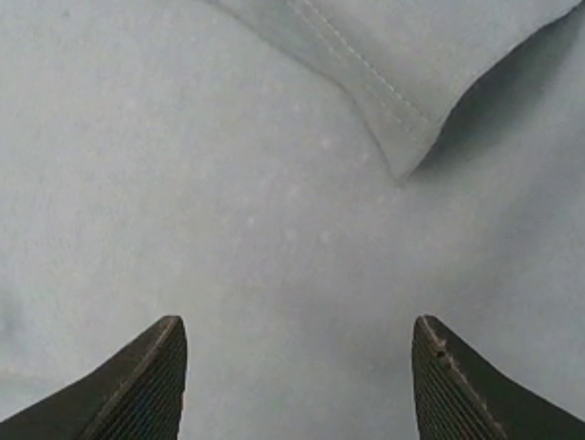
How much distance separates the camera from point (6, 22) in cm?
23.0

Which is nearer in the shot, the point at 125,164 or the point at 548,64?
the point at 548,64

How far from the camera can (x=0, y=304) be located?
247 mm

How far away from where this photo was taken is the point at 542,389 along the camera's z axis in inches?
7.60

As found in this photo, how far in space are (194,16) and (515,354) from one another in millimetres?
122

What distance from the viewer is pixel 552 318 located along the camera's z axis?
0.621 feet

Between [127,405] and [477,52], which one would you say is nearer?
[127,405]

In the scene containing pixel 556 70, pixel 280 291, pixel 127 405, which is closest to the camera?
pixel 127 405

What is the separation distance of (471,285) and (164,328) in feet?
0.295

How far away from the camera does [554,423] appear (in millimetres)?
91

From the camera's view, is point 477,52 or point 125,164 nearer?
point 477,52

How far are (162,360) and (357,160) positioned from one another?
95 millimetres

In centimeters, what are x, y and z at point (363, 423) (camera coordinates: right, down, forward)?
(1.9, 5.6, 21.1)

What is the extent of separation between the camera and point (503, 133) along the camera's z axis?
18.6cm

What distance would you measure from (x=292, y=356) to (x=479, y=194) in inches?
2.69

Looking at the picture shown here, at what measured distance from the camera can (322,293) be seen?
0.686 feet

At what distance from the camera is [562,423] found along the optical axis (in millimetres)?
91

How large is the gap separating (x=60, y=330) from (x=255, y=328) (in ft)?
0.217

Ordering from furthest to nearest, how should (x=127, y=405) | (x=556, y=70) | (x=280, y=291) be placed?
(x=280, y=291), (x=556, y=70), (x=127, y=405)

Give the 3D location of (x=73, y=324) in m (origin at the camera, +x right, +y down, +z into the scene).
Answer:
(-0.067, 0.032, 0.239)

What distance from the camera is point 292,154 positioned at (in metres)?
0.206

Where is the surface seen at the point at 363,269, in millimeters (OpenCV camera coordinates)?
(19, 13, 204)

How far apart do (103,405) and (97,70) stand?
144 mm
